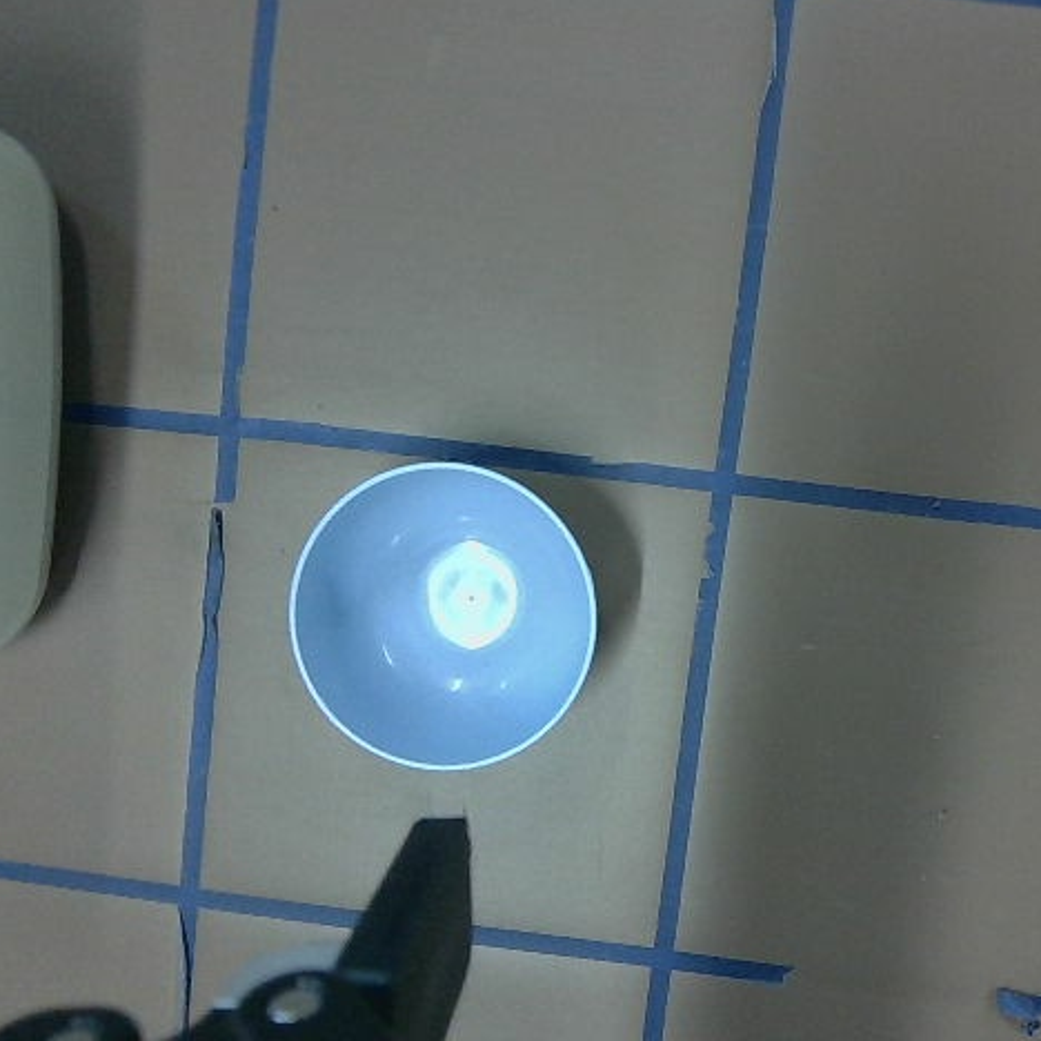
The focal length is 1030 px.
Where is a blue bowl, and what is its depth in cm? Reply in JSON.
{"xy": [443, 619], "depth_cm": 50.2}
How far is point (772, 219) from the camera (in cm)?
48.4
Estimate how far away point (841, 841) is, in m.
0.508
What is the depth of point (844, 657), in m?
0.500
